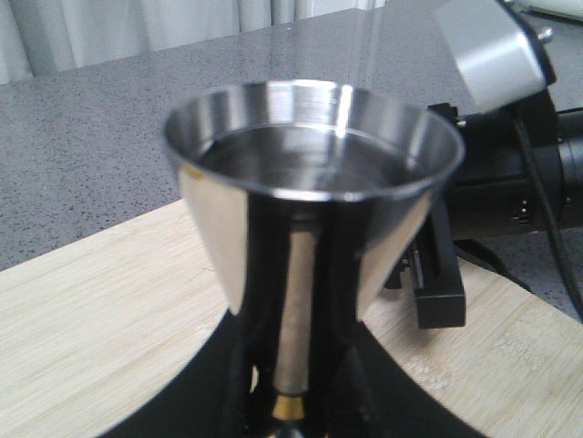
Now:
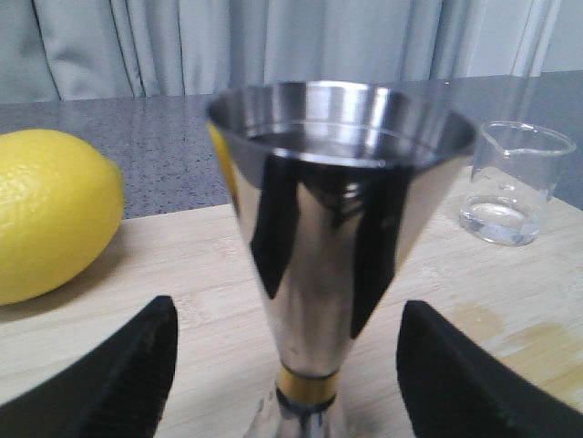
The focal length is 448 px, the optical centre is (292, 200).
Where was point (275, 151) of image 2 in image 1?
moved
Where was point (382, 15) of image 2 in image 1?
out of view
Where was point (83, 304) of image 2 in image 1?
out of view
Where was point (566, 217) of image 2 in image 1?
hidden
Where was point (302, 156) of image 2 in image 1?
moved
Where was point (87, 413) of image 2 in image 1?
on the gripper
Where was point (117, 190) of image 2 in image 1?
out of view
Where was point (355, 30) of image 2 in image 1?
out of view
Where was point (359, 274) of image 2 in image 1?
on the gripper
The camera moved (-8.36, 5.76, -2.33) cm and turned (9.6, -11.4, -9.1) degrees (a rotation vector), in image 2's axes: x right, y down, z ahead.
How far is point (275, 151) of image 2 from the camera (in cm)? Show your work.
Match in image 1: it moved, so can't triangulate
Depth ≈ 6.1 cm
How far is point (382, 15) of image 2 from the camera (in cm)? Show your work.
Match in image 1: out of view, so can't triangulate
Depth ≈ 66.3 cm
